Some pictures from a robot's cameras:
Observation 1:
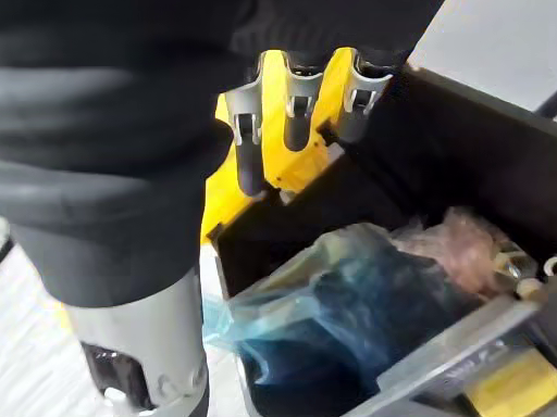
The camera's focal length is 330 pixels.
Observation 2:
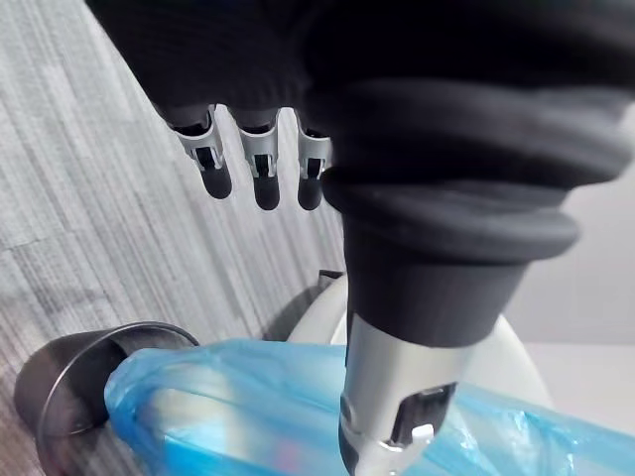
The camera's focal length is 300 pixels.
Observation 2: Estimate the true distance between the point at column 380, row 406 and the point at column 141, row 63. ~4.1 inches
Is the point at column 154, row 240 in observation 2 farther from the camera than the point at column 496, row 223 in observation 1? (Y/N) Y
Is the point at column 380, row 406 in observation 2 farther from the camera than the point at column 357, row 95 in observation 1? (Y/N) N
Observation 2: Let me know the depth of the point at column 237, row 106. ~3.5 inches
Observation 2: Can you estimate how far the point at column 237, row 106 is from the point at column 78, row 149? ~24.6 inches
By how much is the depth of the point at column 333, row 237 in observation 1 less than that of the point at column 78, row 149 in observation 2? 8.1 inches
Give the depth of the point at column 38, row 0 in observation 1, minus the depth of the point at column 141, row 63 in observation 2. -1.5 inches
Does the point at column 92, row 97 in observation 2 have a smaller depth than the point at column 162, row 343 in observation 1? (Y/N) N
